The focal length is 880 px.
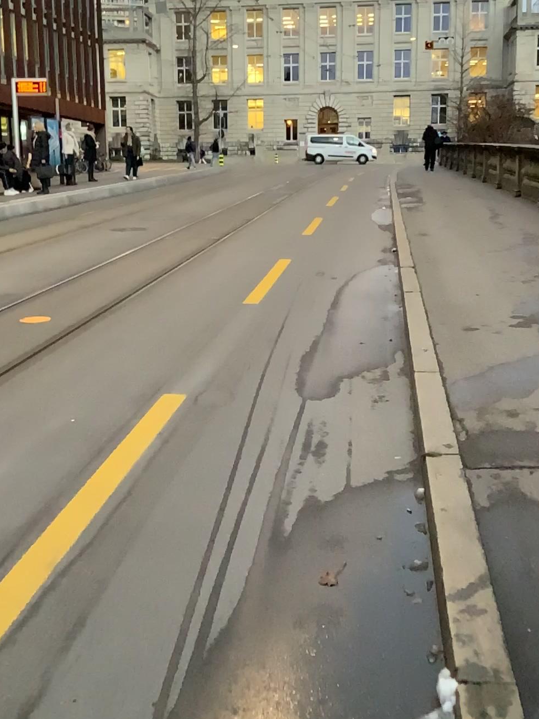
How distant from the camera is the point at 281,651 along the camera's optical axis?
2.62 metres

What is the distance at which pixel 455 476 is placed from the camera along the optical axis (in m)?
3.69

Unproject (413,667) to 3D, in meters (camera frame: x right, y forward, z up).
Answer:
(0.40, 2.51, -0.86)

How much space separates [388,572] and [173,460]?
141cm

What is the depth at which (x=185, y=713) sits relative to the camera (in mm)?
2358

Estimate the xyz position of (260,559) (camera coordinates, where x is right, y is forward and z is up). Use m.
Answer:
(-0.03, 3.18, -0.71)

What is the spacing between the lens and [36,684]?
2.49 metres

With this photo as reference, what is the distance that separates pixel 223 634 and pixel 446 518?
1.05m

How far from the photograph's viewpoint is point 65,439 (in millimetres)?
4484

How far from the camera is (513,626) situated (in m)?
2.57

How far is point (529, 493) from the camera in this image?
3450 mm

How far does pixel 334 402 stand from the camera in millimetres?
4915

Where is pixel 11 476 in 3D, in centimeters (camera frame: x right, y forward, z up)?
(-116, 401, -53)

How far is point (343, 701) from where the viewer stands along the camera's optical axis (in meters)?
2.38
